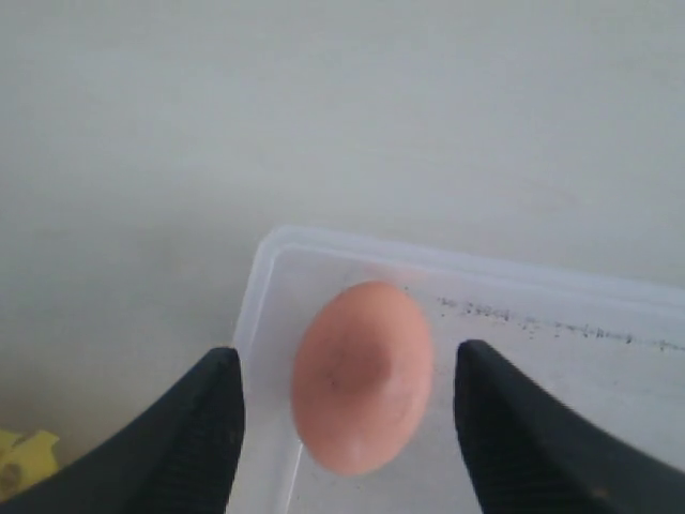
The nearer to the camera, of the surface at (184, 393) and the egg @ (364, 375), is the surface at (184, 393).
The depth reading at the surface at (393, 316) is 0.154 m.
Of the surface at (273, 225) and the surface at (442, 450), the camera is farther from the surface at (273, 225).
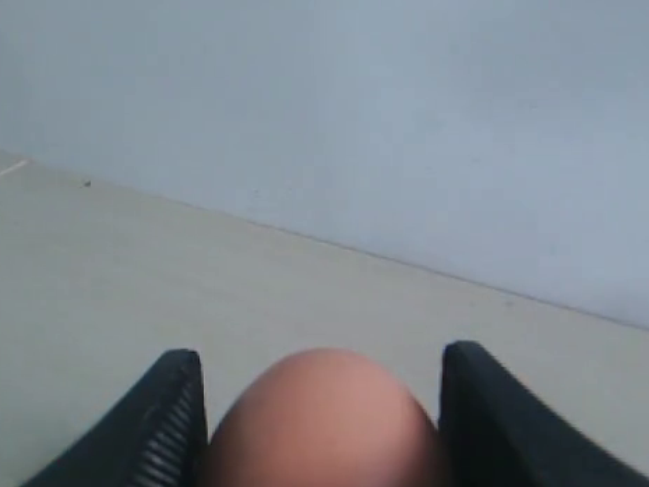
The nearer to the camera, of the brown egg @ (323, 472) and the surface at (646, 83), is the brown egg @ (323, 472).
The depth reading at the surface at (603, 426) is 0.390 m.
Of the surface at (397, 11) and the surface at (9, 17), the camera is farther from the surface at (9, 17).
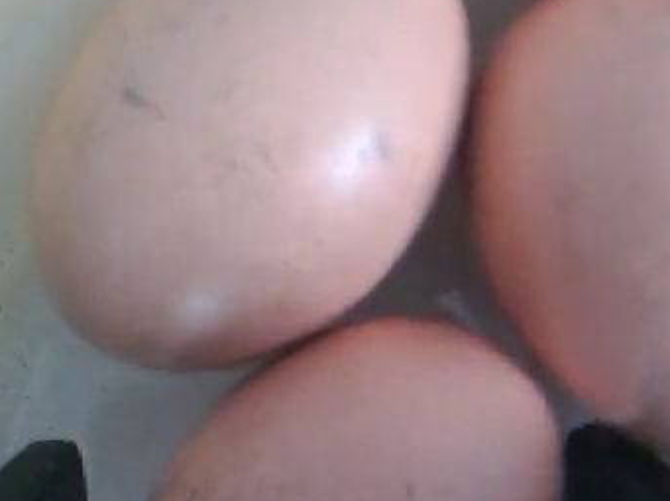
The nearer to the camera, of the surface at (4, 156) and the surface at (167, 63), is the surface at (167, 63).
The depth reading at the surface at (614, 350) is 0.098 m.
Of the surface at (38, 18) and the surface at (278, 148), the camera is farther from the surface at (38, 18).
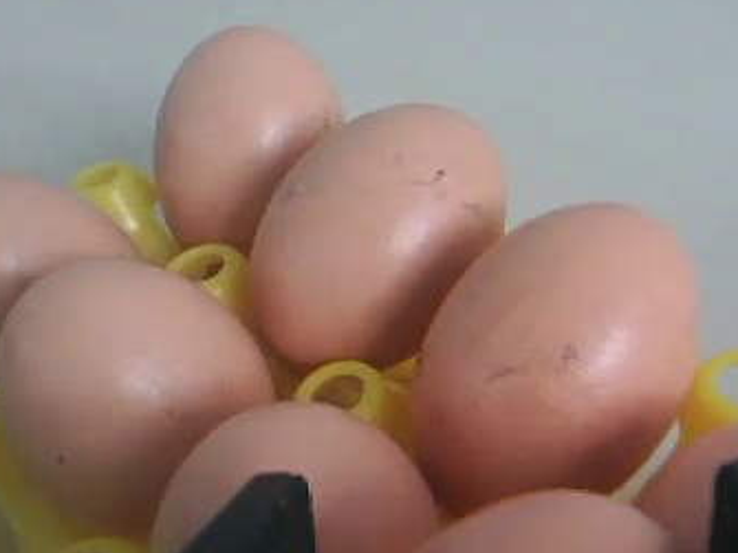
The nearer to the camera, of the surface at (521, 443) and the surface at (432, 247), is the surface at (521, 443).
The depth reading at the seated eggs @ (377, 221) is 0.191 m.
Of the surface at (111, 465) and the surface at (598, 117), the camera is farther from the surface at (598, 117).
